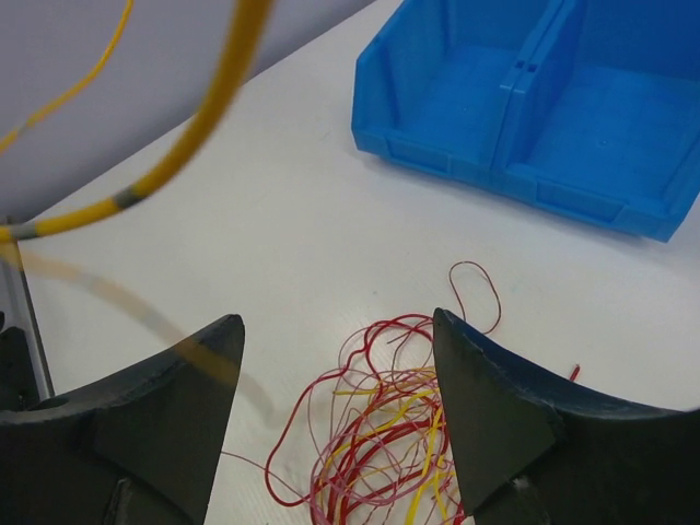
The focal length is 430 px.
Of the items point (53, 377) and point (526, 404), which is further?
point (53, 377)

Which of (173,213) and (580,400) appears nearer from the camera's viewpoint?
(580,400)

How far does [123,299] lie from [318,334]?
234mm

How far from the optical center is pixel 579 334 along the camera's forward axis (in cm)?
35.3

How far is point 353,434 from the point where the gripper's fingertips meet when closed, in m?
0.227

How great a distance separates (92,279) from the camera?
1.627 ft

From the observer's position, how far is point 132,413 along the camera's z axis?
7.4 cm

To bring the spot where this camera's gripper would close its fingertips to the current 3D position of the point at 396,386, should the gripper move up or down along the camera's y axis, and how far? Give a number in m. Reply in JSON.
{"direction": "down", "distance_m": 0.082}

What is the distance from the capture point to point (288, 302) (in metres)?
0.426

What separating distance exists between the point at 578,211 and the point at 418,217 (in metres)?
0.146

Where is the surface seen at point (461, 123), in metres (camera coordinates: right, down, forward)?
(0.123, -0.161, 0.488)

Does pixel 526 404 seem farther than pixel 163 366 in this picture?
No

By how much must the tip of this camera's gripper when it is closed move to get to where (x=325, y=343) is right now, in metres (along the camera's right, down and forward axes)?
(-0.019, 0.053, 0.247)

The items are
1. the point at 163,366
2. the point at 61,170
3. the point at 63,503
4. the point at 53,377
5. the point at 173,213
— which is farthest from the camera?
the point at 61,170

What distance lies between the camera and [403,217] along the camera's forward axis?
1.463 feet

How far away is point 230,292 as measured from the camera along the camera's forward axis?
0.446 meters

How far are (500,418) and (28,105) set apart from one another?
25.19 inches

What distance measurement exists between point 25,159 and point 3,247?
11.8cm

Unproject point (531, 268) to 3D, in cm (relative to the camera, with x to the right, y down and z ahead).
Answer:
(16.1, 0.3, 38.9)

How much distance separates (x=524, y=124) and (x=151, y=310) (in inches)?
16.21

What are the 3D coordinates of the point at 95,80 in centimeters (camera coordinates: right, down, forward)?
(-32.1, -23.2, 53.4)

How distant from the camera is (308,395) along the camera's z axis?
0.376 m

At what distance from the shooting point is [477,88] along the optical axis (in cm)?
50.9

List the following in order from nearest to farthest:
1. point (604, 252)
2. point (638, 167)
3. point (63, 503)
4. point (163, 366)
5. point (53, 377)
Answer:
point (63, 503) < point (163, 366) < point (604, 252) < point (638, 167) < point (53, 377)

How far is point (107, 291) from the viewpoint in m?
0.483

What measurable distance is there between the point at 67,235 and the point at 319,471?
440mm

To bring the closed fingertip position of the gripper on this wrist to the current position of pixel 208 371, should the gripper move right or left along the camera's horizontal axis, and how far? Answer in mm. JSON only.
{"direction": "left", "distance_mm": 32}
